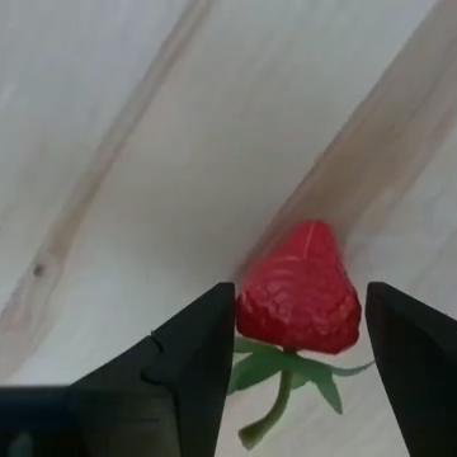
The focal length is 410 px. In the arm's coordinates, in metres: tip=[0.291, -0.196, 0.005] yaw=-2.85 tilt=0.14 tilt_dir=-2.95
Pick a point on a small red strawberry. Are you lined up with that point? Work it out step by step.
Small red strawberry: pixel (300, 302)
Spot straight below the gripper: (303, 303)
Offset right in the picture ≈ -0.004 m
Offset up in the picture ≈ 0.008 m
Picture right, in the arm's axes = (cos(yaw), sin(yaw)) = (cos(-2.85), sin(-2.85)) = (-0.958, -0.287)
Picture up, in the arm's axes = (-sin(yaw), cos(yaw)) = (0.287, -0.958)
Move = offset right * picture right + offset up * picture up = -0.004 * (-0.958, -0.287) + 0.008 * (0.287, -0.958) = (0.006, -0.007) m
Target = tip + move = (0.291, -0.196) + (0.006, -0.007) = (0.297, -0.203) m
Distance to move = sqrt(0.006^2 + (-0.007)^2) = 0.009 m
Lined up (within 0.02 m)? 0.009 < 0.02, so yes
